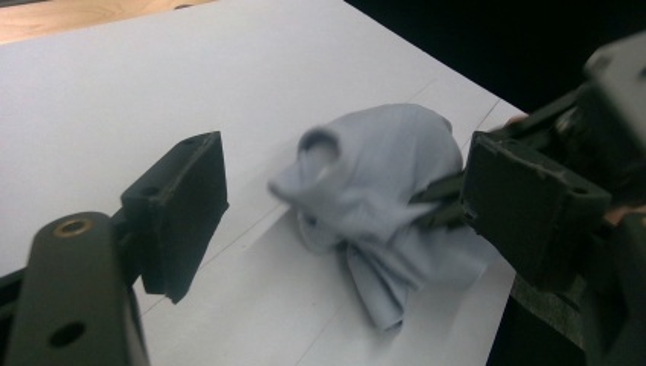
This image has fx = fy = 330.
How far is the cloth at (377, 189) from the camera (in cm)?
23.0
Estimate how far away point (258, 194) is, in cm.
28.7
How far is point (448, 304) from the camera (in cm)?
27.2
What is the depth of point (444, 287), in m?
0.280
